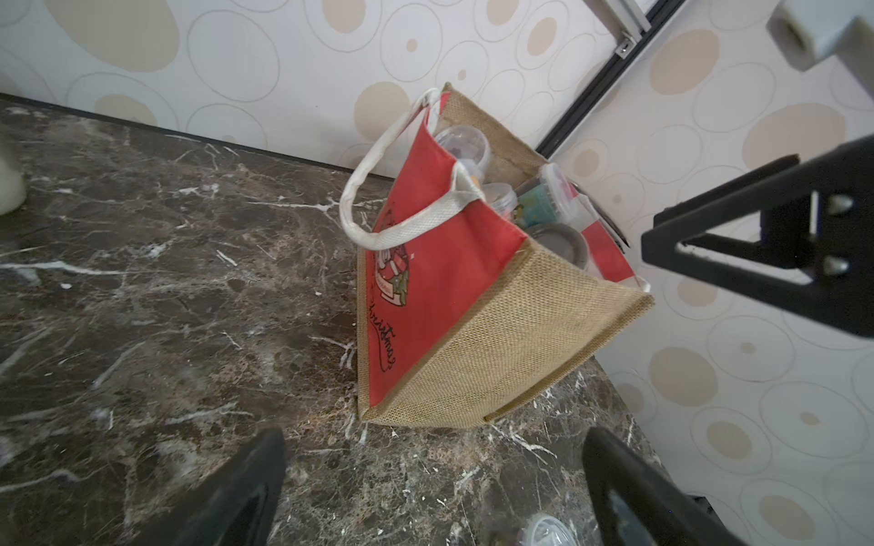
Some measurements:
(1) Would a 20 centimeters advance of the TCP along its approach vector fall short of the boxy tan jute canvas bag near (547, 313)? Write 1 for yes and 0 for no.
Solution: 0
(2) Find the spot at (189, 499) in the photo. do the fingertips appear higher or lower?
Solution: higher
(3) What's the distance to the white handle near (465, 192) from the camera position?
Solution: 20.7 centimeters
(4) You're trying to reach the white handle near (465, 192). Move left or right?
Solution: right
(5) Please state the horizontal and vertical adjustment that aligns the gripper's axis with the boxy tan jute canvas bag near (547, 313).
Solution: 8.6 centimeters right, 4.1 centimeters down
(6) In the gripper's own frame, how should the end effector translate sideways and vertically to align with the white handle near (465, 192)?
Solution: 2.2 centimeters right, 4.0 centimeters up
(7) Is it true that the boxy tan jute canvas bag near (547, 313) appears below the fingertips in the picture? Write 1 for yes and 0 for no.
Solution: 0
